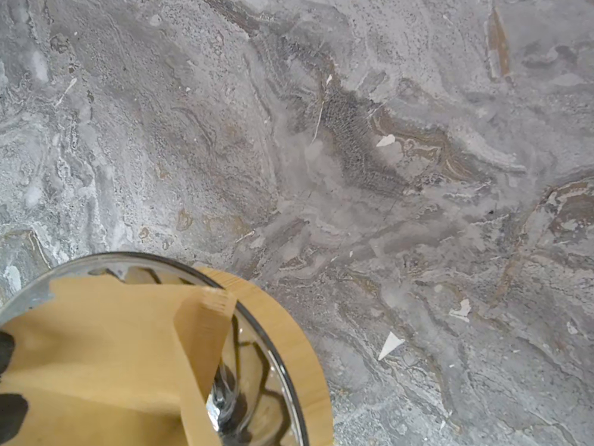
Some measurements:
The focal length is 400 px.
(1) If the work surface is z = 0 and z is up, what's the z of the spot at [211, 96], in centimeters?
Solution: It's 0.0 cm up.
